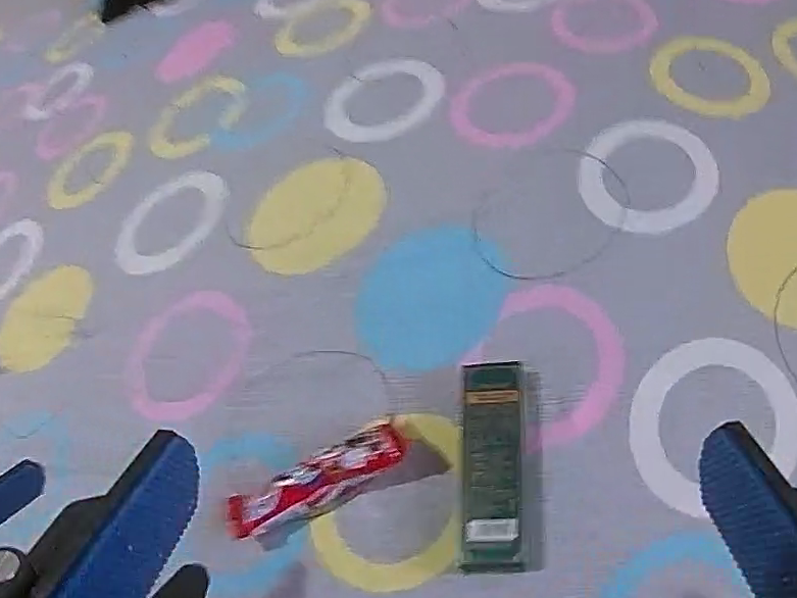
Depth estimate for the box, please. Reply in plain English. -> From where the picture was taken, the box is about 323 millimeters away.
